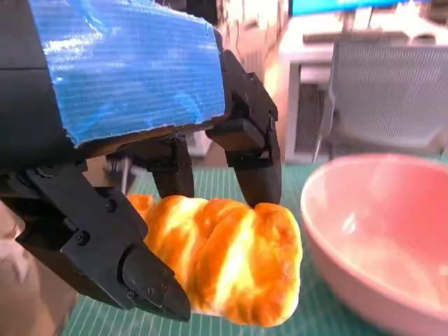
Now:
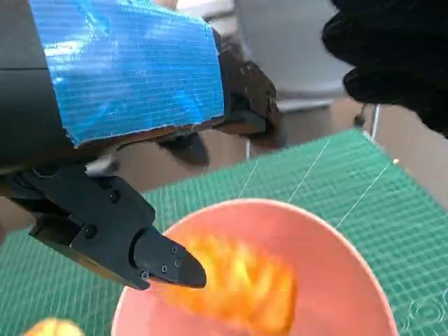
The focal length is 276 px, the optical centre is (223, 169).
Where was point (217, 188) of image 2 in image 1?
hidden
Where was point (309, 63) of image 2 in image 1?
[394, 114]
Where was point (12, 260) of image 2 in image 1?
[149, 187]
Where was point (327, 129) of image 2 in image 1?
hidden
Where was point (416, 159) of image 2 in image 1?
out of view
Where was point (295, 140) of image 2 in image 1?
hidden
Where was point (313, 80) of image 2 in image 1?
[395, 131]
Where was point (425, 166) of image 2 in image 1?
out of view
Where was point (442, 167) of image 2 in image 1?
out of view
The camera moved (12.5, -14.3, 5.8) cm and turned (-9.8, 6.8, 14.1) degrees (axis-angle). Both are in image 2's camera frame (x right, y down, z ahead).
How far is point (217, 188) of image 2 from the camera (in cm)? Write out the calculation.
Same point in image 1: hidden, so can't triangulate
Estimated depth ≈ 41.6 cm
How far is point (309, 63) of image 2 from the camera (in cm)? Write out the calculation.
Same point in image 1: (394, 114)
Lens distortion: small
With the camera's turn undone = (394, 114) rotated by (9.8, -6.8, -14.1) degrees = (337, 31)
Disparity in y = 31 − 63 = -32 px
Pixels from centre = 31 − 169 = -138 px
Depth = (focal length × move down − pixels from centre × move ahead) / disparity = (276 × (-14.3) − (-138) × 5.8) / (-32) = (-3946.8 − (-800.4)) / (-32) = -3146.4 / (-32) = 98.3 cm
